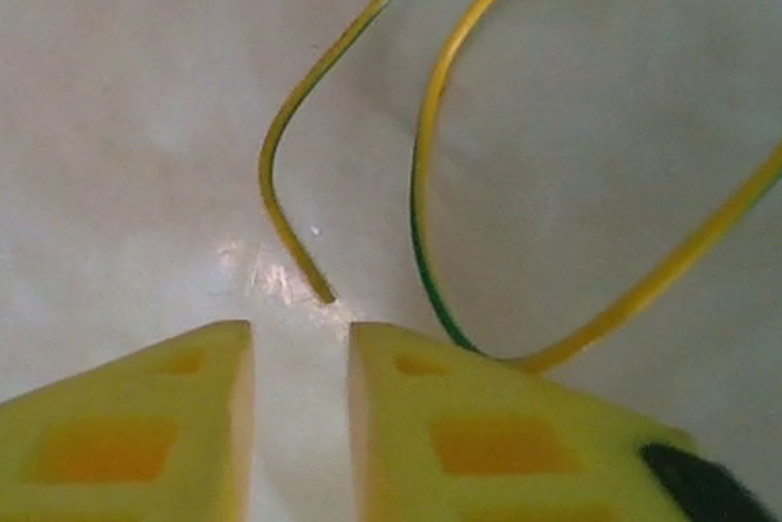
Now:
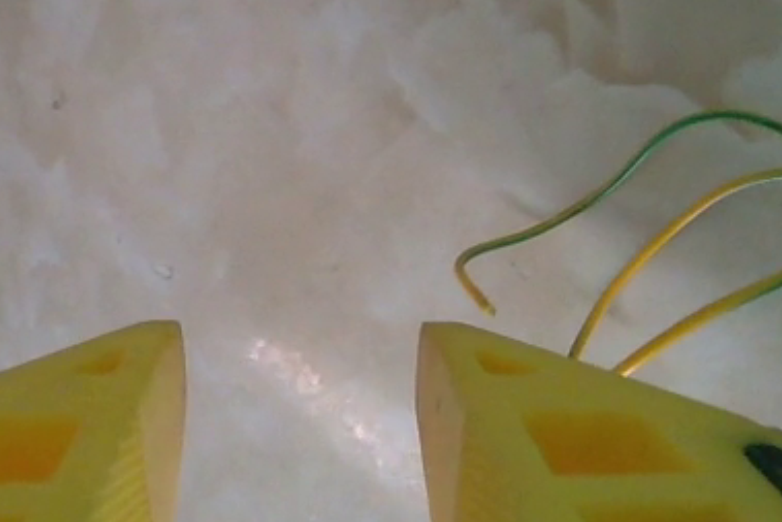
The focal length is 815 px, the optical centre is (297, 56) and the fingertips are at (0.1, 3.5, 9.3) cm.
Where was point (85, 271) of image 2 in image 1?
out of view
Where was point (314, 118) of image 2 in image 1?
out of view
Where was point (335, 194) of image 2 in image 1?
out of view
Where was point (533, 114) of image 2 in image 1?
out of view
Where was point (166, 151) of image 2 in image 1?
out of view
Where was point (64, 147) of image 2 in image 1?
out of view
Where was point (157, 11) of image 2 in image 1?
out of view
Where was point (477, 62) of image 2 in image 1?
out of view
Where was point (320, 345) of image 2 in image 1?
[99, 192]
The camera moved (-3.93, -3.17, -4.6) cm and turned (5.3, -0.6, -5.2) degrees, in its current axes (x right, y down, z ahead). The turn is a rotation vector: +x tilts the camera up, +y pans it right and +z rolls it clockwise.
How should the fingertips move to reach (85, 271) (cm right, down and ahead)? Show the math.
Same point in image 1: out of view, so can't triangulate
Depth ≈ 21.4 cm
Right of the camera = (x − centre x) × depth ÷ focal length = (85 − 297) × 21.4 ÷ 815 = -5.6 cm
Down from the camera = (y − centre y) × depth ÷ focal length = (271 − 56) × 21.4 ÷ 815 = 5.6 cm
Offset = (right, down, depth) − fingertips = (-5.6, 5.6, 21.4) − (0.1, 3.5, 9.3) = (-5.7, 2.1, 12.1) cm
Between the fingers? no
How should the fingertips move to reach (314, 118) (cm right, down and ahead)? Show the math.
Same point in image 1: out of view, so can't triangulate
Depth ≈ 18.6 cm
Right of the camera = (x − centre x) × depth ÷ focal length = (314 − 297) × 18.6 ÷ 815 = 0.4 cm
Down from the camera = (y − centre y) × depth ÷ focal length = (118 − 56) × 18.6 ÷ 815 = 1.4 cm
Offset = (right, down, depth) − fingertips = (0.4, 1.4, 18.6) − (0.1, 3.5, 9.3) = (0.3, -2.1, 9.3) cm
Between the fingers? no
